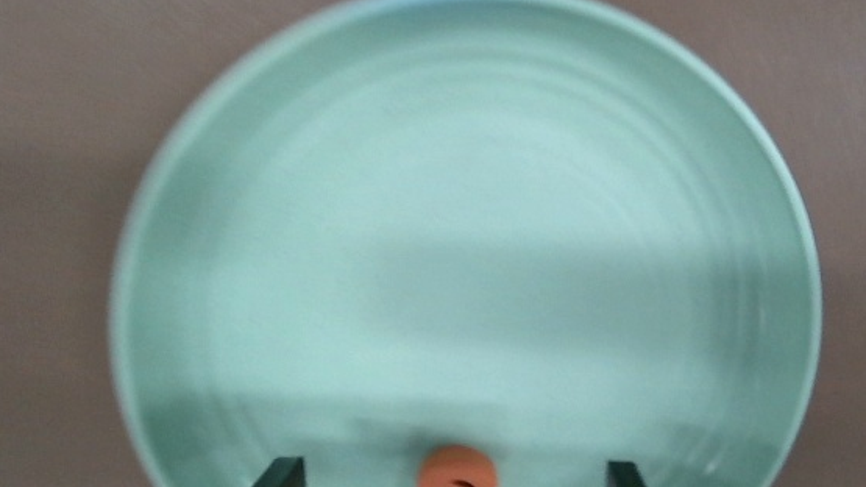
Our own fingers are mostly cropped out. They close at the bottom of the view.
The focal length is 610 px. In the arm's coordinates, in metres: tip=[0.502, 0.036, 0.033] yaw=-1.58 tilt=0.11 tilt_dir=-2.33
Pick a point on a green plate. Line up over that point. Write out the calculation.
Green plate: at (473, 214)
Spot straight below the gripper: (457, 430)
Offset right in the image ≈ 0.006 m
Offset up in the image ≈ 0.070 m
Image right, in the arm's axes = (cos(yaw), sin(yaw)) = (cos(-1.58), sin(-1.58)) = (-0.009, -1.000)
Image up, in the arm's axes = (-sin(yaw), cos(yaw)) = (1.000, -0.009)
Move = offset right * image right + offset up * image up = 0.006 * (-0.009, -1.000) + 0.070 * (1.000, -0.009) = (0.070, -0.007) m
New position = tip + move = (0.502, 0.036) + (0.070, -0.007) = (0.572, 0.029) m
Length of the move = sqrt(0.070^2 + (-0.007)^2) = 0.070 m
Lined up before the move (within 0.02 m)? 0.070 >= 0.02, so no
